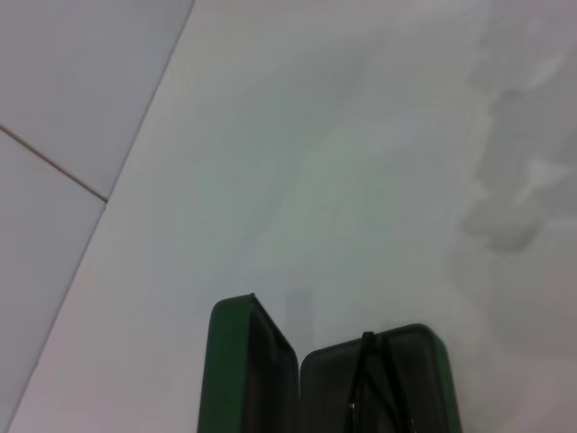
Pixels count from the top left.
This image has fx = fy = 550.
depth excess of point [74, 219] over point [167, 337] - 103 millimetres.
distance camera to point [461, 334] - 220 millimetres.
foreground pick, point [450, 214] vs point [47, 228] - Point [450, 214].
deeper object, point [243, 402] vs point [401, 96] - Point [401, 96].
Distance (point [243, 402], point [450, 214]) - 132 millimetres.
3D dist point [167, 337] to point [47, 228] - 149 millimetres.
